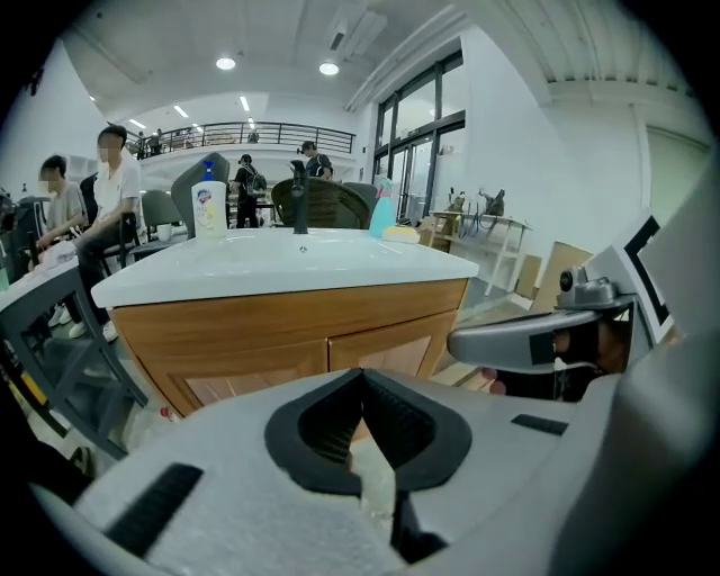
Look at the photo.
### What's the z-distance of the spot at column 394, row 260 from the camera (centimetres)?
24.4 cm

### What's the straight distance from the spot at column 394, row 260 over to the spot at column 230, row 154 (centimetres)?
618.7 cm

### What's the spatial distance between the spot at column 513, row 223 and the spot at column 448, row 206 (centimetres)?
82.2 cm

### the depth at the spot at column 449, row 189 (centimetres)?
266.5 cm

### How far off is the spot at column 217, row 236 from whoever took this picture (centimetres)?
34.9 cm

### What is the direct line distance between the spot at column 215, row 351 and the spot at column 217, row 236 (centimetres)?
33.4 cm

